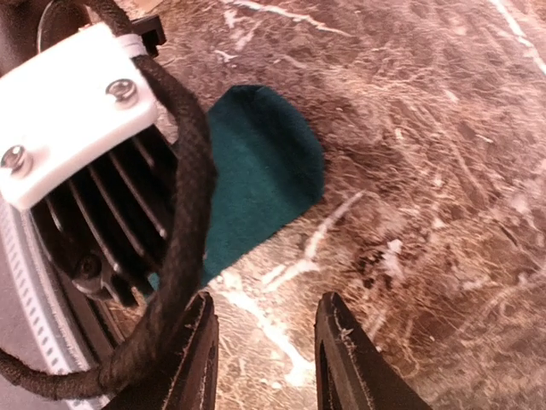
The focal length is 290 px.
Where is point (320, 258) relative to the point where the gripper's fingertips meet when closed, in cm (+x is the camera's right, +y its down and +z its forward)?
(2.7, -0.3, 6.4)

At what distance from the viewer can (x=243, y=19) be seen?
0.579ft

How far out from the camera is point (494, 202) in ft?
0.390

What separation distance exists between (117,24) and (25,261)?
0.902 feet

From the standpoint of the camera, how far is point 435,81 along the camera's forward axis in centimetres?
13.4

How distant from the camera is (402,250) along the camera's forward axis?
132 mm

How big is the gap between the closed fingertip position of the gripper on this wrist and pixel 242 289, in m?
0.077

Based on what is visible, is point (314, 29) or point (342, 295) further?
point (314, 29)

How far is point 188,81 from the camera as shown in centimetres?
18.3

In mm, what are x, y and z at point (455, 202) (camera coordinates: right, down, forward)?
(96, -2, 126)

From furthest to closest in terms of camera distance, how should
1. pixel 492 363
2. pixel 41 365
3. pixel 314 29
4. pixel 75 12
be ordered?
pixel 41 365 → pixel 314 29 → pixel 492 363 → pixel 75 12

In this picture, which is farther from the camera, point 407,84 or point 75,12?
point 407,84

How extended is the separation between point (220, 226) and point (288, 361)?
8.3 centimetres

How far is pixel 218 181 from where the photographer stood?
163 millimetres

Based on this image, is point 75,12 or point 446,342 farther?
point 446,342

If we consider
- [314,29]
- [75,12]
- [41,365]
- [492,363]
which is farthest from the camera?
[41,365]

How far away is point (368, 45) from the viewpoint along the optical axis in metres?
0.148

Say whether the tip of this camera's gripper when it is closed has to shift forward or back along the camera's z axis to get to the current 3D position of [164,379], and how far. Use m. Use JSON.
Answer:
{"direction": "back", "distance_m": 0.036}

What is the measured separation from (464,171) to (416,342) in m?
0.091

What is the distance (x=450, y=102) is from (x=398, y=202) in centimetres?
6.5

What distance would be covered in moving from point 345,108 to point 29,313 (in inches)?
12.95

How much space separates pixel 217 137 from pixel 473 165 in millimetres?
143

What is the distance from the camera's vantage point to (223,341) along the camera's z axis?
15.5 centimetres

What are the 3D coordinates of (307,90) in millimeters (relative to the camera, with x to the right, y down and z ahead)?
(25, -66, 156)

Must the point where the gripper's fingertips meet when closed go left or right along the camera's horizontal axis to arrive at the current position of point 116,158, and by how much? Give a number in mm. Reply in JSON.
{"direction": "left", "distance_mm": 27}

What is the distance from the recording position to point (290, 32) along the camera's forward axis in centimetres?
16.4

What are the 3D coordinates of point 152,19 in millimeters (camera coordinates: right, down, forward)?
(-43, -72, 91)
